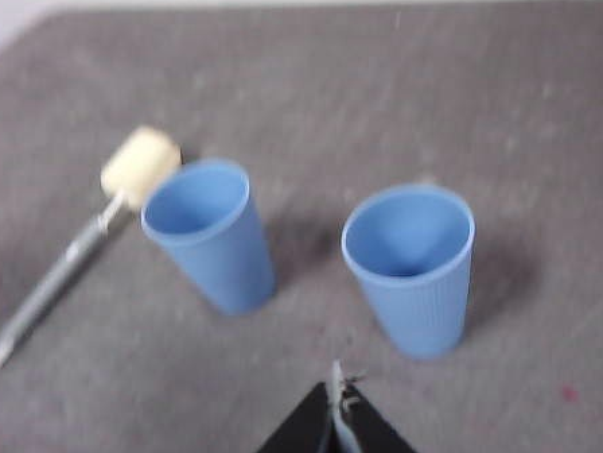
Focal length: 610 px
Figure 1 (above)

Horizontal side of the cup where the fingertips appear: left
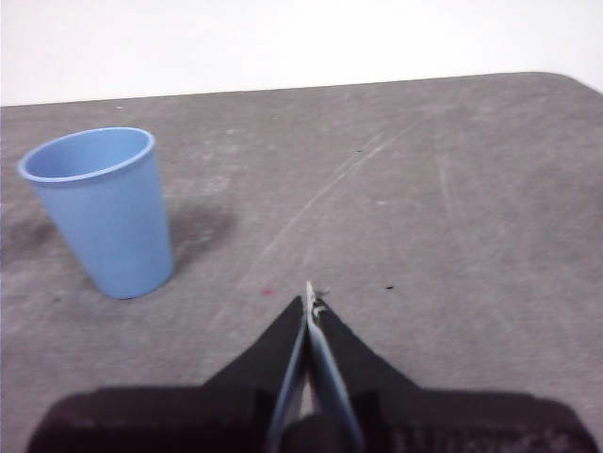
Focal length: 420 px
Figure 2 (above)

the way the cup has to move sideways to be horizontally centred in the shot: right.
